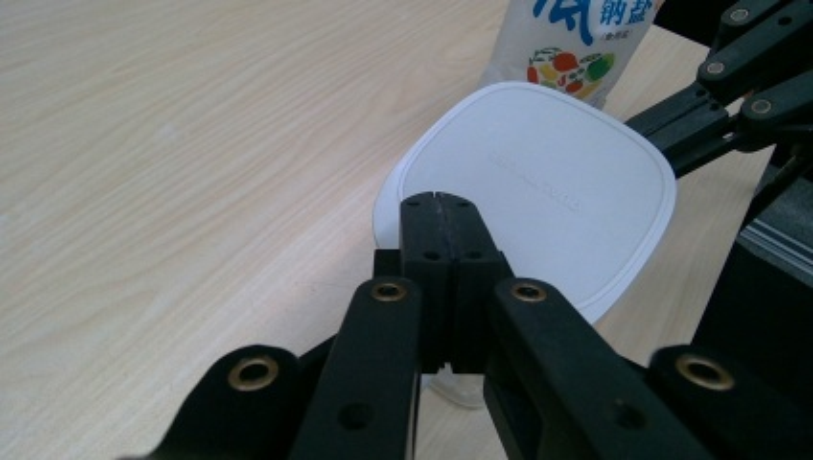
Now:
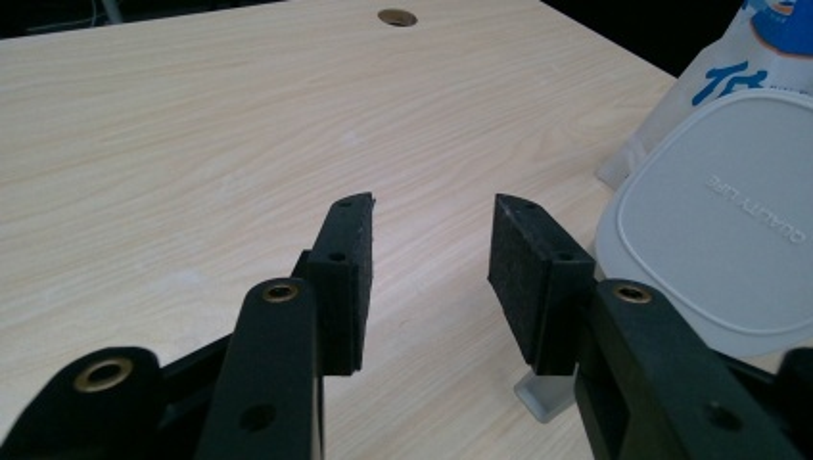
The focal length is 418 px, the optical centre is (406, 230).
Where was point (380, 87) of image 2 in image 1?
[206, 60]
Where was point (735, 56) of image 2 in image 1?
out of view
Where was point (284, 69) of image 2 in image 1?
[81, 61]
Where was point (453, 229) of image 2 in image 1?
[296, 219]
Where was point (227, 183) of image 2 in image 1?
[2, 225]
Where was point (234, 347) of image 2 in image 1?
on the gripper
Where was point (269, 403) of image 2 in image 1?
on the gripper
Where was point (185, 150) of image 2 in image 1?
out of view
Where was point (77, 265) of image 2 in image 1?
out of view
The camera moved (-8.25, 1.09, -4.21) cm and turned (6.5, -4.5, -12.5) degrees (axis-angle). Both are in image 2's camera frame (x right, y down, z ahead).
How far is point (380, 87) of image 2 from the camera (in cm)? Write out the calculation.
Same point in image 1: (206, 60)
Lens distortion: small
Without the rotation = (206, 60) rotated by (-6.5, 4.5, 12.5) degrees = (285, 84)
Shift in x = 285 − 380 = -95 px
Pixels from centre = 285 − 406 = -121 px
Depth = (focal length × move right − pixels from centre × move ahead) ÷ shift = (418 × (-8.25) − (-121) × (-4.21)) ÷ (-95) = (-3448.5 − 509.41) ÷ (-95) = -3957.91 ÷ (-95) = 41.7 cm
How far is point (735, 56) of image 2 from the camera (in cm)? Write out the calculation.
Same point in image 1: out of view, so can't triangulate
Depth by eye ≈ 25.6 cm
